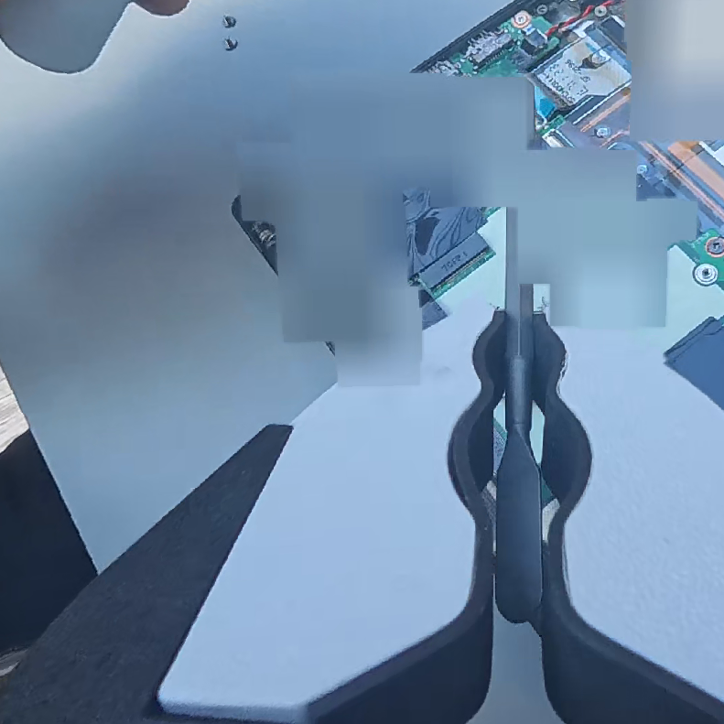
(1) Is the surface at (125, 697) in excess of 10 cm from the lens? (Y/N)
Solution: N
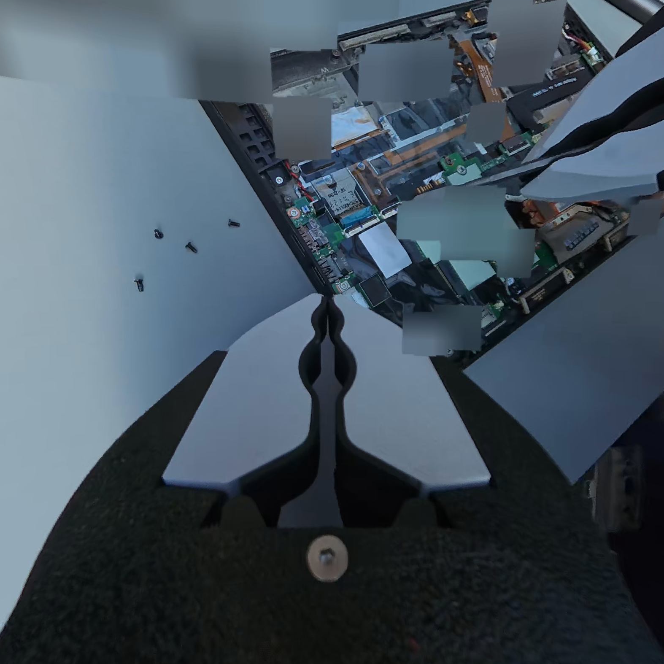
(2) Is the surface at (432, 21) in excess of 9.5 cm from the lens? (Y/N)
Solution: Y
